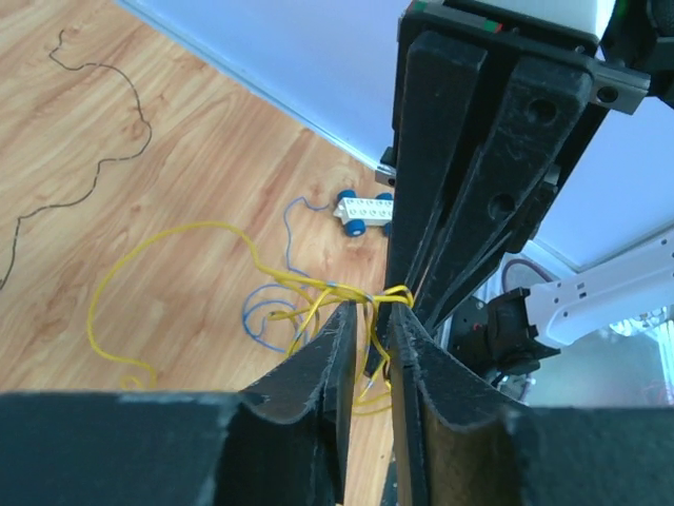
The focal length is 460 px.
Between the spot at pixel (116, 339) and the spot at pixel (123, 73), how much farther out is the latter? In inches, please. -> Around 5.7 inches
how about the spot at pixel (260, 261), is it farther than 10 inches from the camera -> Yes
Find the depth of the spot at pixel (10, 298). In inches, please. -> Around 16.5 inches
Could you check if the spot at pixel (413, 226) is closer to the camera than 20 inches? -> Yes
Distance, the spot at pixel (123, 73) to the spot at pixel (138, 353)? In inches, please. -> Around 14.0 inches
